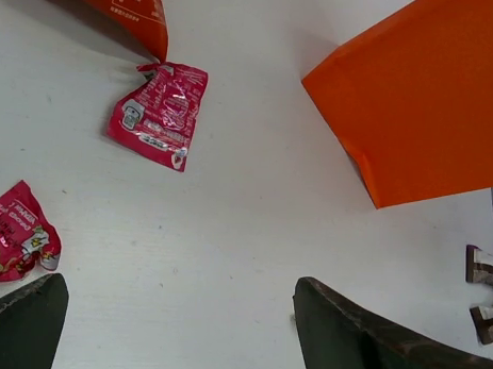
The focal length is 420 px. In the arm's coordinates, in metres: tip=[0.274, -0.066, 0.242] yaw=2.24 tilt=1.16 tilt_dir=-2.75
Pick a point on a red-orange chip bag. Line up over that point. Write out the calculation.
Red-orange chip bag: pixel (1, 244)
Where the gripper would land: (40, 305)
Offset right in the picture ≈ -0.035 m
Offset up in the picture ≈ 0.044 m
Picture right, in the arm's axes = (cos(yaw), sin(yaw)) = (cos(2.24), sin(2.24)) = (-0.620, 0.784)
Picture up, in the arm's axes = (-sin(yaw), cos(yaw)) = (-0.784, -0.620)
Move = offset right × picture right + offset up × picture up = -0.035 × (-0.620, 0.784) + 0.044 × (-0.784, -0.620) = (-0.013, -0.055) m
Goal = tip + move = (0.274, -0.066) + (-0.013, -0.055) = (0.261, -0.121) m
Length of the move = √((-0.013)² + (-0.055)²) = 0.057 m
Lined up to begin with (within 0.02 m)? 0.057 ≥ 0.02, so no
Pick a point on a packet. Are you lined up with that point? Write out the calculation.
Packet: pixel (152, 121)
Where the gripper would land: (40, 305)
Offset right in the picture ≈ 0.087 m
Offset up in the picture ≈ 0.175 m
Picture right, in the arm's axes = (cos(yaw), sin(yaw)) = (cos(2.24), sin(2.24)) = (-0.620, 0.784)
Picture up, in the arm's axes = (-sin(yaw), cos(yaw)) = (-0.784, -0.620)
Move = offset right × picture right + offset up × picture up = 0.087 × (-0.620, 0.784) + 0.175 × (-0.784, -0.620) = (-0.191, -0.040) m
Goal = tip + move = (0.274, -0.066) + (-0.191, -0.040) = (0.083, -0.106) m
Length of the move = √((-0.191)² + (-0.040)²) = 0.195 m
Lined up (within 0.02 m)? 0.195 ≥ 0.02, so no
